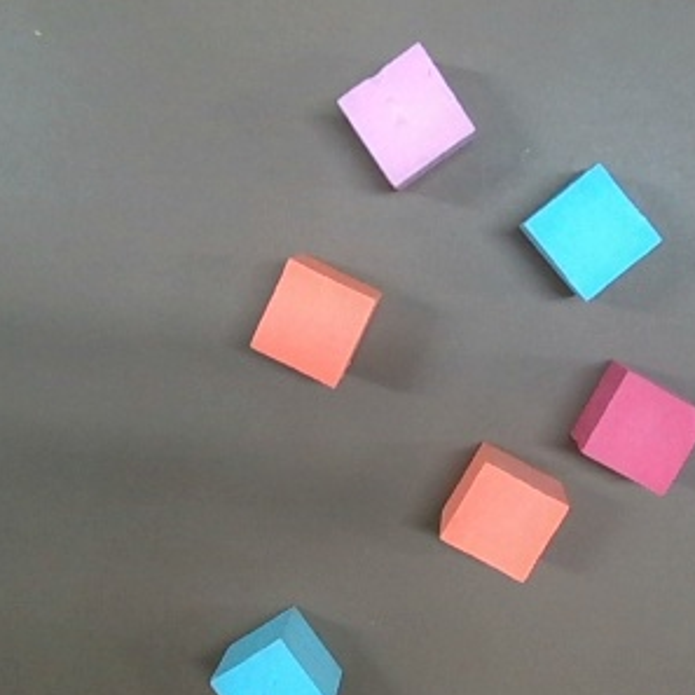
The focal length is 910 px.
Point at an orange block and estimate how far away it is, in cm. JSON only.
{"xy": [506, 508], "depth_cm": 57.4}
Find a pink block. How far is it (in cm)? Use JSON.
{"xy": [642, 431], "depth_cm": 55.9}
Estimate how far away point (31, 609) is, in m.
0.661
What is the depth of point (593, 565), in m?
0.637
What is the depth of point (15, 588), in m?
0.659
